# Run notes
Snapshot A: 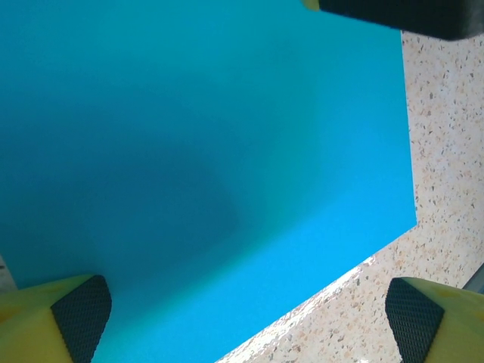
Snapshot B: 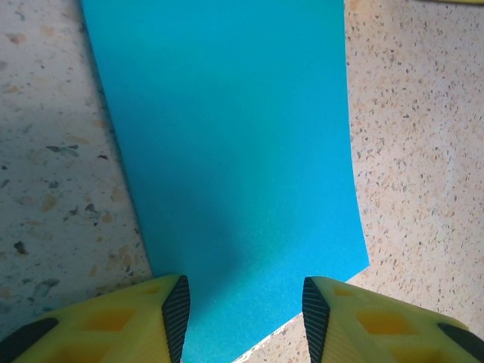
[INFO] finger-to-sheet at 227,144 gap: 0.047 meters
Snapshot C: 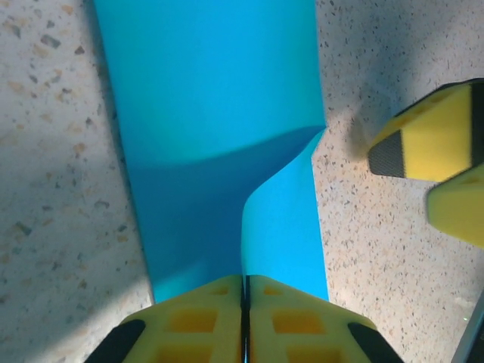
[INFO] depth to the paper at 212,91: 0.121 meters
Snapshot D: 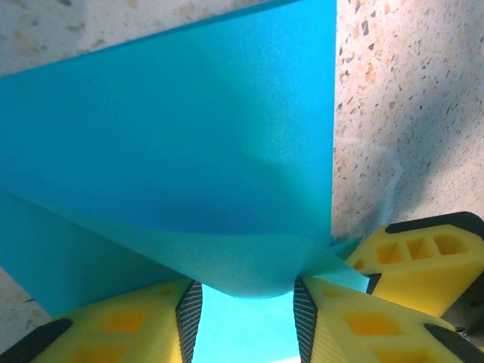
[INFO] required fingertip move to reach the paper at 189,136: left: 0.014 meters, up: 0.050 meters, forward: 0.000 meters
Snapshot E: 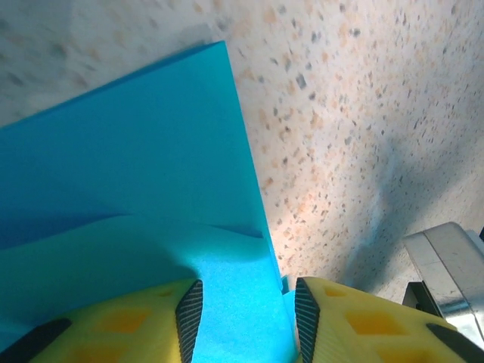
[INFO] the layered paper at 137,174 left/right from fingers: left: 0.025 meters
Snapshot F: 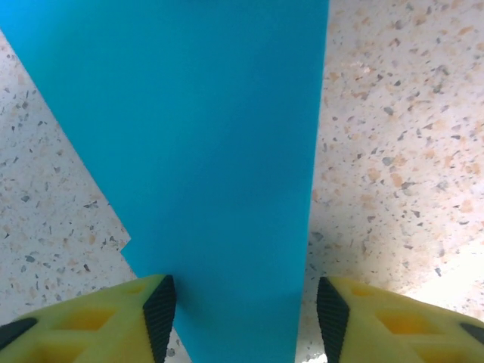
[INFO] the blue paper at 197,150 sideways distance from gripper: left: 0.018 meters
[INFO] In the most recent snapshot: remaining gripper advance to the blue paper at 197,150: 0.033 meters
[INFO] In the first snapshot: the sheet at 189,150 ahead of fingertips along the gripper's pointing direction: 0.030 meters
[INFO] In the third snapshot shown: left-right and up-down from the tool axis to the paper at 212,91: left: 0.015 meters, up: 0.051 meters
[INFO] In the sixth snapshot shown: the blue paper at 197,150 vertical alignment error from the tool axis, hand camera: up: 0.034 meters
